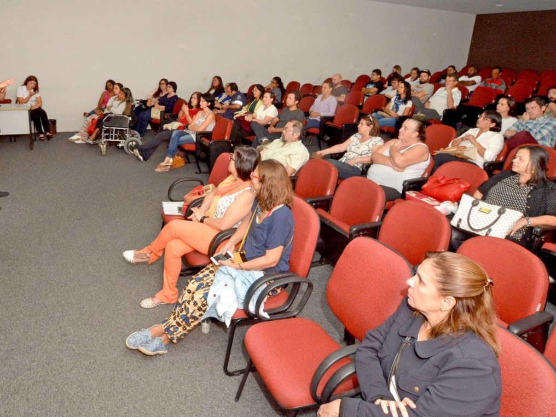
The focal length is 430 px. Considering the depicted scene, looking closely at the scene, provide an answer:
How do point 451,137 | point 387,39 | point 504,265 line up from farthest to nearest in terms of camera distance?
point 387,39
point 451,137
point 504,265

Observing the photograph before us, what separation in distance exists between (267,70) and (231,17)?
4.63 ft

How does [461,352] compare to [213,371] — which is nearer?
[461,352]

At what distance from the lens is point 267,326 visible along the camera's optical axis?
2.07m

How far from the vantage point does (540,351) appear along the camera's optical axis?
6.35 ft

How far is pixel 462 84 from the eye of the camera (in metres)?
8.87

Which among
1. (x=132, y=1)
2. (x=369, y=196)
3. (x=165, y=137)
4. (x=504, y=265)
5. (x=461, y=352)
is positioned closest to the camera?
(x=461, y=352)

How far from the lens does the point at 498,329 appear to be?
146 centimetres

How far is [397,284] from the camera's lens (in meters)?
1.83

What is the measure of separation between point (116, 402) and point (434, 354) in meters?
1.59

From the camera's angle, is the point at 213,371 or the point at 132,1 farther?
the point at 132,1

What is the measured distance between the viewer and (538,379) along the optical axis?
132 cm

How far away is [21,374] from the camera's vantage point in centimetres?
230

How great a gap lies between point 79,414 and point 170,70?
316 inches

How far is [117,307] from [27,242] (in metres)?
1.41

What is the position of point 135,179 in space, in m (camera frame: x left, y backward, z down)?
(1.88, -5.66, -0.39)

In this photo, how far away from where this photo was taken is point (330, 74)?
1077 centimetres

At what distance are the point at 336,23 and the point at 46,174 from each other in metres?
7.66

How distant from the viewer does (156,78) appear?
8.89m

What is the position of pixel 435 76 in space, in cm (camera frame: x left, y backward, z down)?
(-404, -1092, -338)

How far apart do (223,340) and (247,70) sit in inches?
320

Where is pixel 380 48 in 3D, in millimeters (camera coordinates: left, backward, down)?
(-2681, -11158, -4167)

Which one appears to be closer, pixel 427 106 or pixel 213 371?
pixel 213 371
